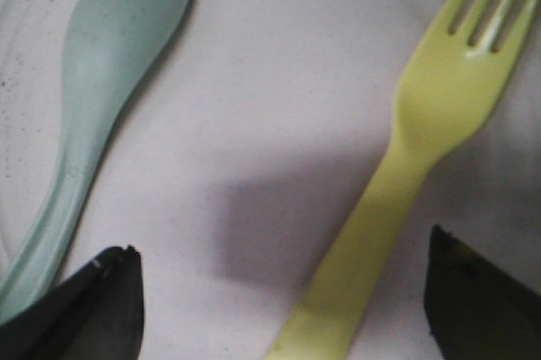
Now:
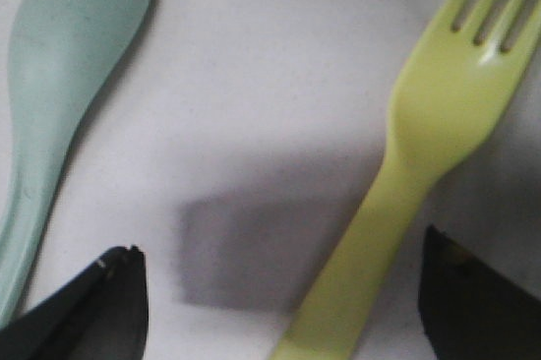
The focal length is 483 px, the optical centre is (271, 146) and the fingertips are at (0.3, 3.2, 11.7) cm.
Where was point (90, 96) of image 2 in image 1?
[132, 86]
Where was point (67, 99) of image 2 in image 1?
[112, 87]
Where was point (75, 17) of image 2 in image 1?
[123, 16]
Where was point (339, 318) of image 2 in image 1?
[346, 290]
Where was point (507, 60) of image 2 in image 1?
[497, 58]
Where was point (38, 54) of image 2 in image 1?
[89, 47]
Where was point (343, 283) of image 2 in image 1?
[350, 259]
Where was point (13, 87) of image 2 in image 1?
[65, 76]
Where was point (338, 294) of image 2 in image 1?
[347, 266]
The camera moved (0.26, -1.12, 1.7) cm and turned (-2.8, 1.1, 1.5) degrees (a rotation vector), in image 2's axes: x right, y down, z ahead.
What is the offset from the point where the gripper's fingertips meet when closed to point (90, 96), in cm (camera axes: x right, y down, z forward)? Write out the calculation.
Same point in image 1: (132, 86)
Lens distortion: small
With the camera's turn undone = (132, 86) rotated by (2.8, -1.1, -1.5) degrees = (119, 65)
Shift in y = 65 - 96 = -31 px
Pixels from centre = 65 - 146 = -81 px
Depth = (focal length · move down - pixels from centre · move ahead) / shift = (483 · (-1.12) - (-81) · 1.7) / (-31) = (-540.96 - (-137.7)) / (-31) = -403.26 / (-31) = 13.0 cm
Right of the camera = (x - centre x) · depth / focal length = (90 - 271) · 13.0 / 483 = -4.9 cm
Down from the camera = (y - centre y) · depth / focal length = (96 - 146) · 13.0 / 483 = -1.3 cm
From the fingertips = (right, down, depth) - fingertips = (-4.9, -1.3, 13.0) - (0.3, 3.2, 11.7) = (-5.2, -4.5, 1.3) cm
Is that point where the fingertips would close? no
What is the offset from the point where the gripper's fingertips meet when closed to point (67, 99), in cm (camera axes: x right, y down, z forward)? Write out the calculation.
Same point in image 1: (112, 87)
Lens distortion: small
With the camera's turn undone = (112, 87) rotated by (2.8, -1.1, -1.5) degrees = (99, 67)
Shift in x = 99 - 67 = 32 px
Pixels from centre = 99 - 271 = -172 px
Depth = (focal length · move right - pixels from centre · move ahead) / shift = (483 · 0.26 - (-172) · 1.7) / 32 = (125.58 - (-292.4)) / 32 = 417.98 / 32 = 13.1 cm
Right of the camera = (x - centre x) · depth / focal length = (67 - 271) · 13.1 / 483 = -5.5 cm
Down from the camera = (y - centre y) · depth / focal length = (99 - 146) · 13.1 / 483 = -1.3 cm
From the fingertips = (right, down, depth) - fingertips = (-5.5, -1.3, 13.1) - (0.3, 3.2, 11.7) = (-5.8, -4.5, 1.4) cm
Is that point where the fingertips would close? no
